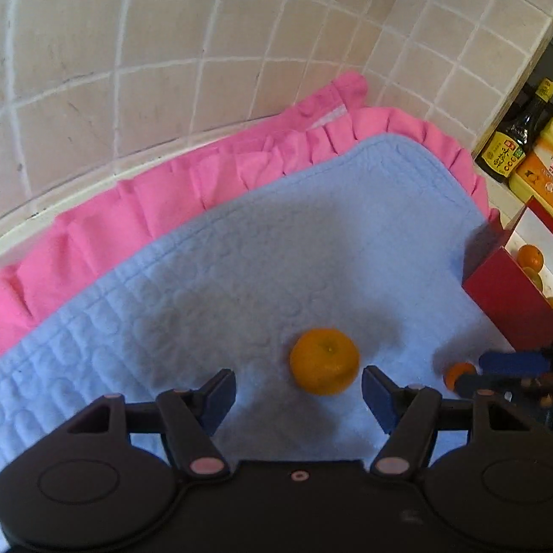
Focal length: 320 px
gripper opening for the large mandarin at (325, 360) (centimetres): 4.0
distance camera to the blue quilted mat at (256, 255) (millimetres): 223
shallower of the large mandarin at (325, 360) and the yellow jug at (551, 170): large mandarin
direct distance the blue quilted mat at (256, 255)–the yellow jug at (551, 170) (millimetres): 638
